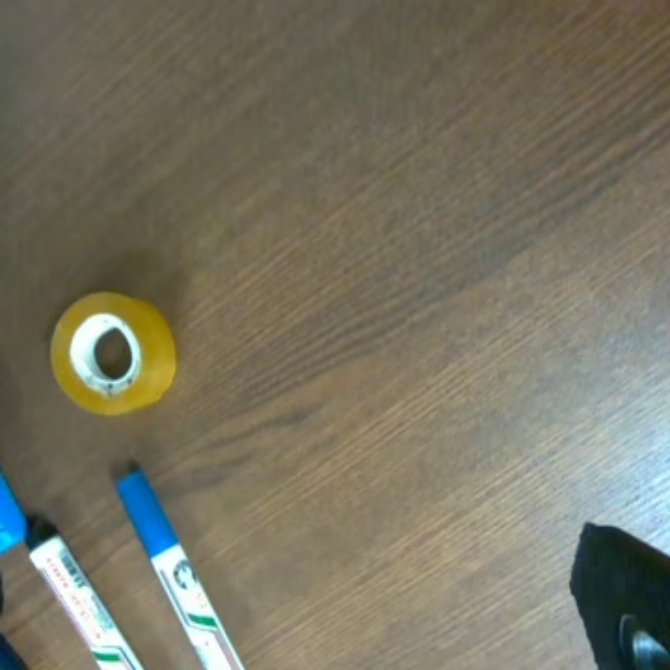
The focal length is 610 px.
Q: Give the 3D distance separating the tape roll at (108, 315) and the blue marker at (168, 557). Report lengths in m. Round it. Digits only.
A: 0.11
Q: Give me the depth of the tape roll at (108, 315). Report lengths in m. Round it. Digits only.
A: 0.28
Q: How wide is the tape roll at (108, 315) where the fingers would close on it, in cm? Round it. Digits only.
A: 6
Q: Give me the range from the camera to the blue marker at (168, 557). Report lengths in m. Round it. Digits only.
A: 0.27
